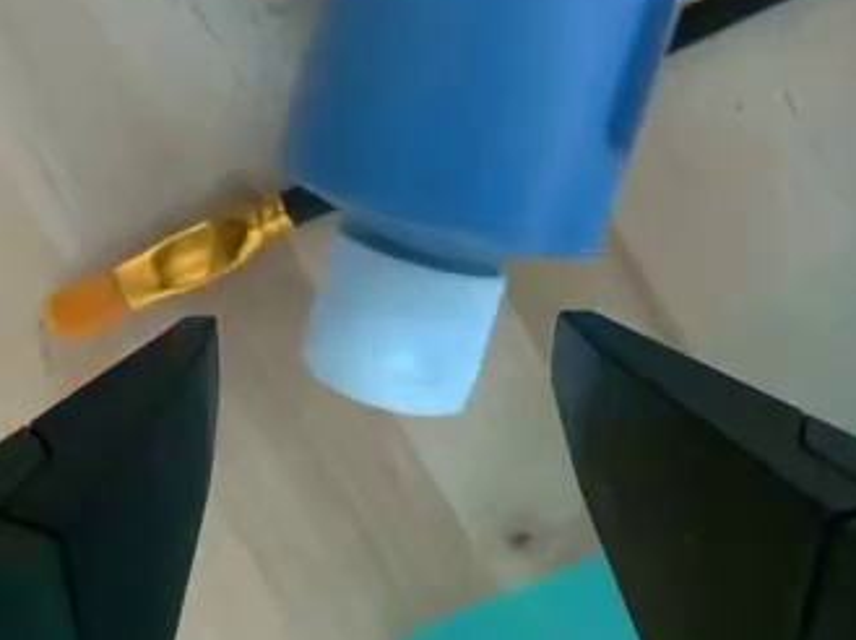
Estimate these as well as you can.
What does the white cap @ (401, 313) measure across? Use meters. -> around 0.026 meters
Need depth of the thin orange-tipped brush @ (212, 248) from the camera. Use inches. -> around 6.5 inches
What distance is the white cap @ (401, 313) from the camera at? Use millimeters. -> around 119 millimeters
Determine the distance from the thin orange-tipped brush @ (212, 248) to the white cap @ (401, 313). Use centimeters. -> around 5.6 centimeters
